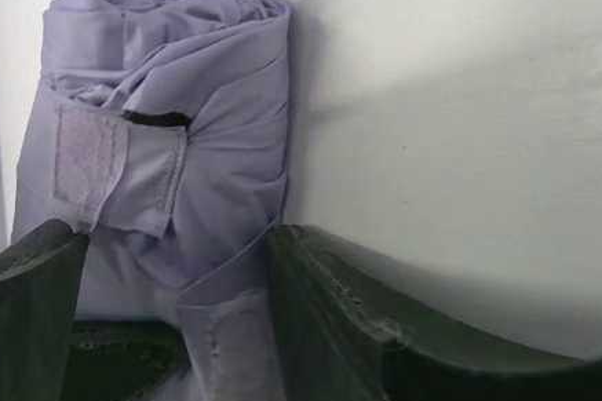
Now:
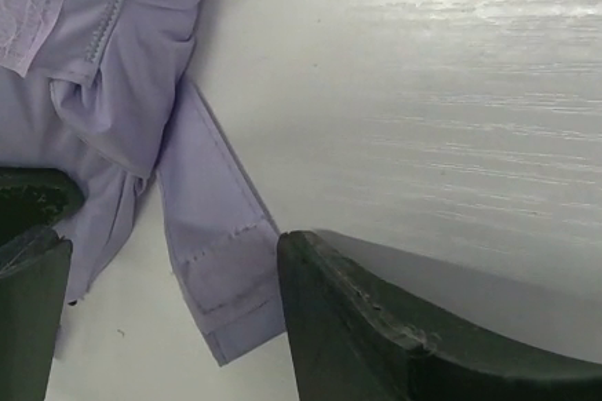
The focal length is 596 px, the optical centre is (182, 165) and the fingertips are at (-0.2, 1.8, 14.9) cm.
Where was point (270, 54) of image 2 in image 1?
[361, 191]
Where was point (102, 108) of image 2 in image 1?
[182, 259]
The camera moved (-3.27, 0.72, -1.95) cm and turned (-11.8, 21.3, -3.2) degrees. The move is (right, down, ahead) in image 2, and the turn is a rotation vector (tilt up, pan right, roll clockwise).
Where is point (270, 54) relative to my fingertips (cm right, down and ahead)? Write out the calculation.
In image 1: (361, 191)
Lens distortion: small
Without the rotation = (361, 191) rotated by (11.8, -21.3, 3.2) degrees = (136, 71)
Disparity in x = 136 - 270 = -134 px
Pixels from centre = 136 - 182 = -46 px
Depth = (focal length * move right - pixels from centre * move ahead) / disparity = (596 * (-3.27) - (-46) * (-1.95)) / (-134) = (-1948.92 - 89.7) / (-134) = -2038.62 / (-134) = 15.2 cm
Right of the camera = (x - centre x) * depth / focal length = (270 - 182) * 15.2 / 596 = 2.2 cm
Down from the camera = (y - centre y) * depth / focal length = (54 - 165) * 15.2 / 596 = -2.8 cm
From the fingertips = (right, down, depth) - fingertips = (2.2, -2.8, 15.2) - (-0.2, 1.8, 14.9) = (2.4, -4.6, 0.3) cm
Between the fingers? no
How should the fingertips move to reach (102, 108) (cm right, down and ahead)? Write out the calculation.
In image 1: (182, 259)
Lens distortion: small
Without the rotation = (182, 259) rotated by (11.8, -21.3, 3.2) degrees = (-52, 130)
Disparity in x = -52 - 102 = -154 px
Pixels from centre = -52 - 182 = -234 px
Depth = (focal length * move right - pixels from centre * move ahead) / disparity = (596 * (-3.27) - (-234) * (-1.95)) / (-154) = (-1948.92 - 456.3) / (-154) = -2405.22 / (-154) = 15.6 cm
Right of the camera = (x - centre x) * depth / focal length = (102 - 182) * 15.6 / 596 = -2.1 cm
Down from the camera = (y - centre y) * depth / focal length = (108 - 165) * 15.6 / 596 = -1.5 cm
From the fingertips = (right, down, depth) - fingertips = (-2.1, -1.5, 15.6) - (-0.2, 1.8, 14.9) = (-1.9, -3.3, 0.7) cm
Between the fingers? no
